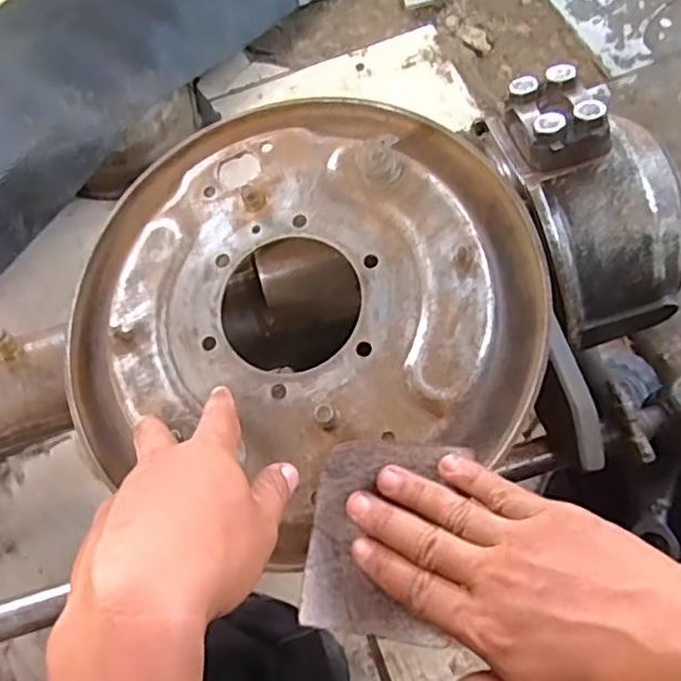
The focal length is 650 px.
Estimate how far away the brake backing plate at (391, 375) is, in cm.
41.4
